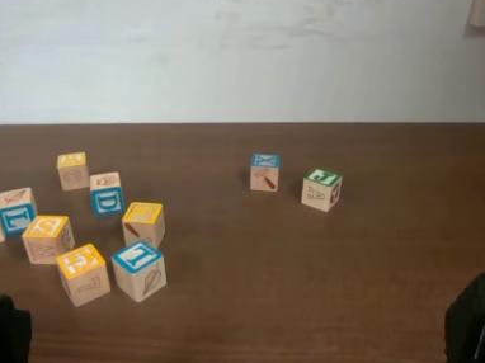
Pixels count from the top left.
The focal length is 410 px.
### In pixel coordinates, is x of the wooden cube located at (139, 265) minus x of the yellow-faced cube located at (48, 239) negative or positive?
positive

### To shift the view from the yellow-faced cube located at (48, 239) toward the wooden cube located at (139, 265), should the camera pan right or left?
right

